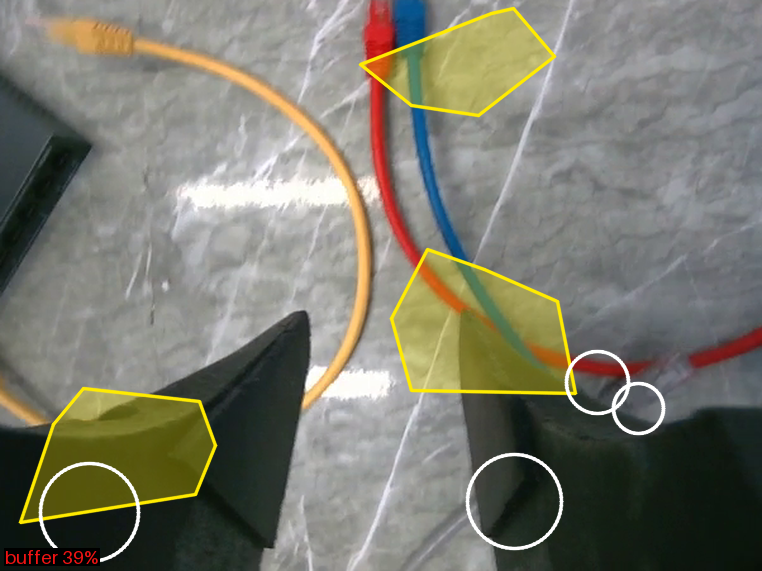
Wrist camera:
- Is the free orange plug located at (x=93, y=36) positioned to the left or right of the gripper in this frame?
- Left.
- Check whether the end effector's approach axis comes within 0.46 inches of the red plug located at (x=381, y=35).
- Nope.
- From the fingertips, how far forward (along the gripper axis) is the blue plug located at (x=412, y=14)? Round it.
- 6 inches.
